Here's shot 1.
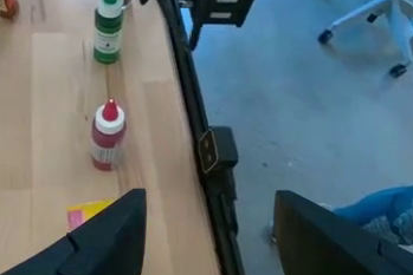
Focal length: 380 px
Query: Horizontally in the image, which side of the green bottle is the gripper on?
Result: right
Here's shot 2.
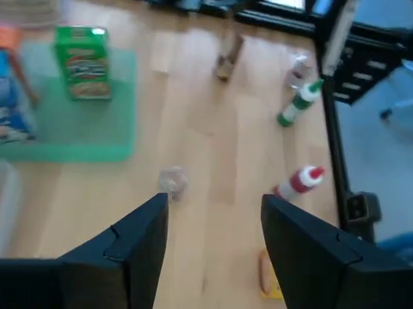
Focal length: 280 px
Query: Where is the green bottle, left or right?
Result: right
